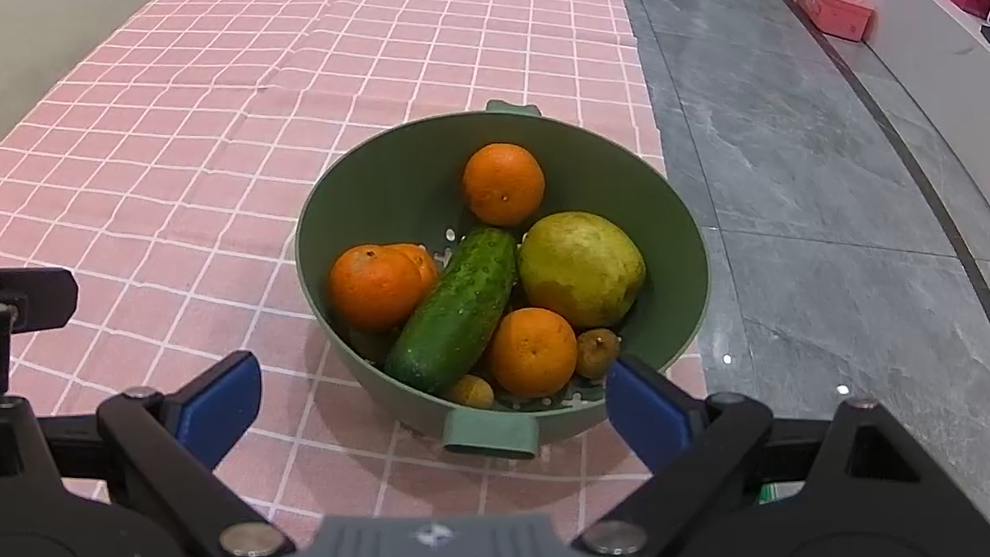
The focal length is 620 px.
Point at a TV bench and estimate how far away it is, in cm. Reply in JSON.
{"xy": [954, 46], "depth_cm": 118.6}
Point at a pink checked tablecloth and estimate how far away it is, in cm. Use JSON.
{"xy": [279, 89], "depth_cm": 52.2}
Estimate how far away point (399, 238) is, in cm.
36.4
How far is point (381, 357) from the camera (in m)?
0.290
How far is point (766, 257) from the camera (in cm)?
95.6
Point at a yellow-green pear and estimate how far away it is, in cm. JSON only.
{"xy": [581, 268], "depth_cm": 30.2}
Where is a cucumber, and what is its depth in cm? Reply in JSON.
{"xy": [455, 310], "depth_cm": 27.0}
